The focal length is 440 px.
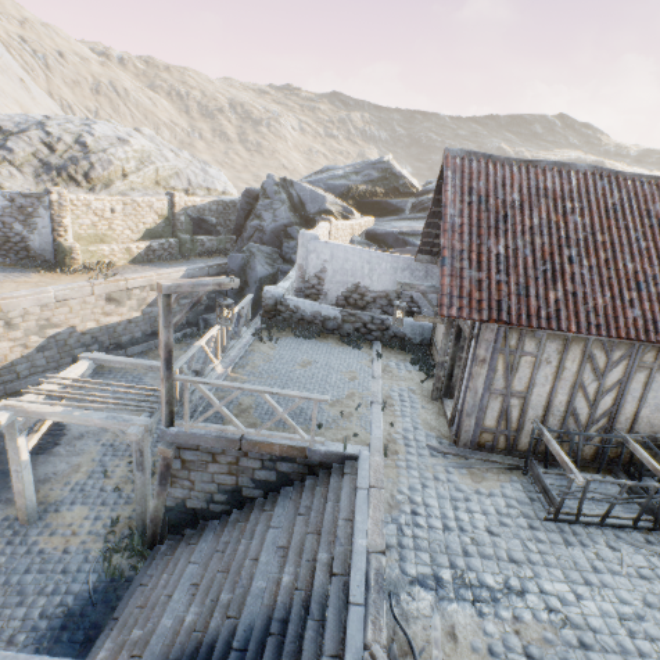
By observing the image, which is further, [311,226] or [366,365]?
[311,226]

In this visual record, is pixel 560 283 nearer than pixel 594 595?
No

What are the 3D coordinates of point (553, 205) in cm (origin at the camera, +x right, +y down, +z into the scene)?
(491, -272, 936)

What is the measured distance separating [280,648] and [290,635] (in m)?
0.22

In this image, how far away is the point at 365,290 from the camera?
15.0m

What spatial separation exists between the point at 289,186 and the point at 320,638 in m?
23.3

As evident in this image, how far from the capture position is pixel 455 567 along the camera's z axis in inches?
252

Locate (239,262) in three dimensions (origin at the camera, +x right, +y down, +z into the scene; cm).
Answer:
(-454, -344, 2301)

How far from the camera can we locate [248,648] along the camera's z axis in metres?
6.07

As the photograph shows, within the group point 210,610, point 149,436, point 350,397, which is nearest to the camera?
point 210,610

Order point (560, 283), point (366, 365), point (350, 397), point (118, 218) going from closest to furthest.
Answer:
point (560, 283)
point (350, 397)
point (366, 365)
point (118, 218)

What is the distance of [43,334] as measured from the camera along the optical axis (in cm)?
1675

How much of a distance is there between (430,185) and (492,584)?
2882 cm

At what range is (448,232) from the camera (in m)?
9.02

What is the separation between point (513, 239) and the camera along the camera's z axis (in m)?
8.97

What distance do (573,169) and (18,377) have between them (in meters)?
18.5

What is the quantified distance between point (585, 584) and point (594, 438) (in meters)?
3.44

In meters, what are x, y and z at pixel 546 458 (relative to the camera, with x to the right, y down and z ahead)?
(4.34, 2.55, 8.54)

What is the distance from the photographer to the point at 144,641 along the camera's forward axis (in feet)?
24.7

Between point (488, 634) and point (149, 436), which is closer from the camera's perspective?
point (488, 634)

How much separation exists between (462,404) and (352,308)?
22.5 ft

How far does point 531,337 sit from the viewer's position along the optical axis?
8.29 meters

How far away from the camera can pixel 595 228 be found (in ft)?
29.5
